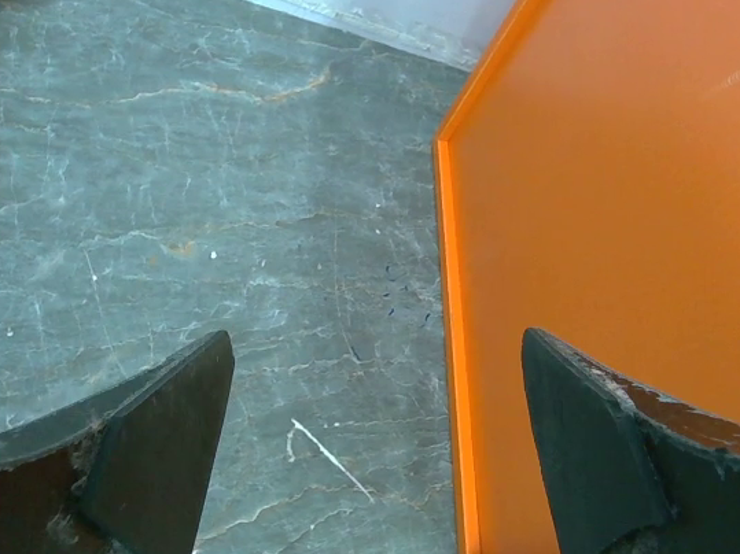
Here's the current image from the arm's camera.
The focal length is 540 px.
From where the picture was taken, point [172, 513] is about 11.1 cm away.
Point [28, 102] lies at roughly 37.2 cm from the camera.
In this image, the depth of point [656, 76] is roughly 23.5 cm.
